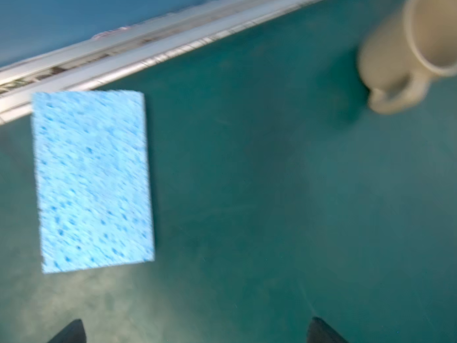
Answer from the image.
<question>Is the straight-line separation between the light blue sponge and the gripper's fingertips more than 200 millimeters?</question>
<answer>nope</answer>
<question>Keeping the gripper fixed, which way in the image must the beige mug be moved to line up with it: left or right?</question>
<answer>left</answer>
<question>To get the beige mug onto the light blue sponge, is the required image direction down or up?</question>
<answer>down</answer>
